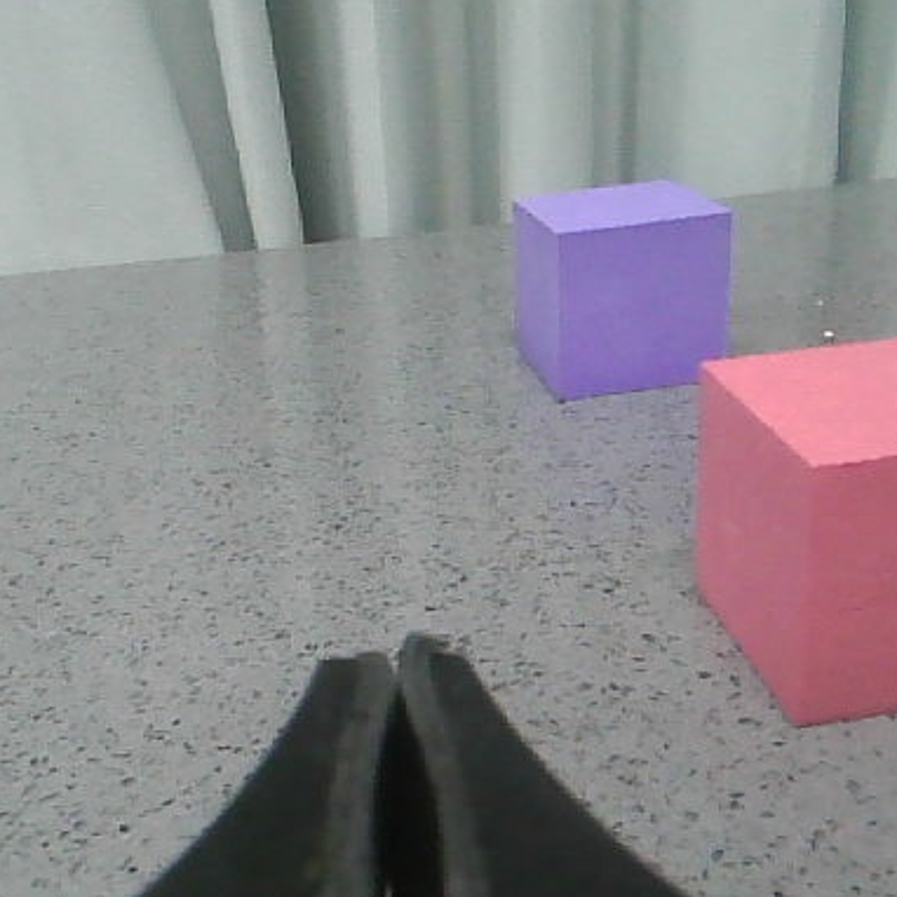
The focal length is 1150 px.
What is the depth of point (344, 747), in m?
0.095
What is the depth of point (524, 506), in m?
0.333
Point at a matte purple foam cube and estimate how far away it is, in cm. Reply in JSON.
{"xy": [625, 264], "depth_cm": 38.3}
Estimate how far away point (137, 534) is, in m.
0.337
